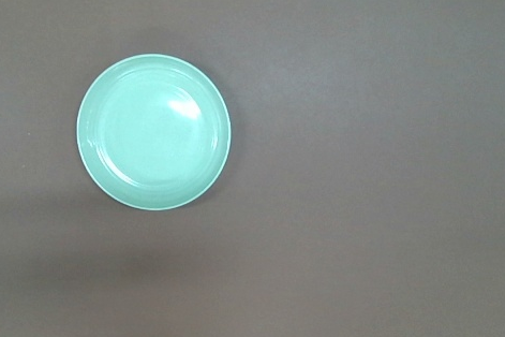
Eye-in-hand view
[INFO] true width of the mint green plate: 196 mm
